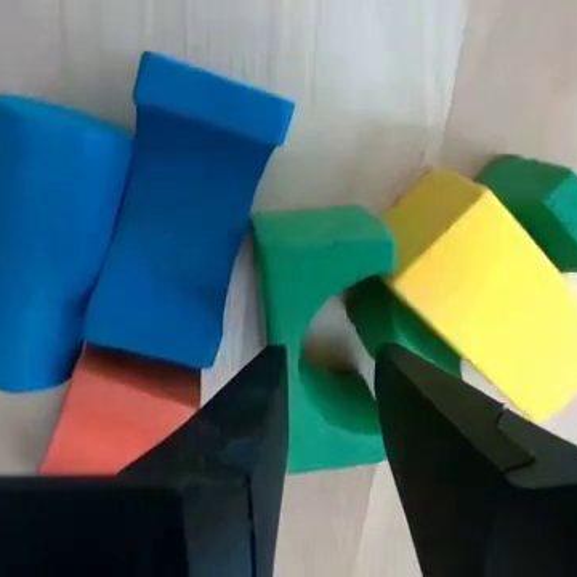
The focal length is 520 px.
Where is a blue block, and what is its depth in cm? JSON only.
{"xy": [52, 167], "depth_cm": 10.1}
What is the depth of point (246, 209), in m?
0.113
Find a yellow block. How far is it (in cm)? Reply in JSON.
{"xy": [476, 279], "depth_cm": 11.5}
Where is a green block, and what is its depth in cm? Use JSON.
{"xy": [540, 189], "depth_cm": 11.2}
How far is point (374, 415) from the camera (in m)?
0.134
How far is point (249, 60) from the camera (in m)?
0.122
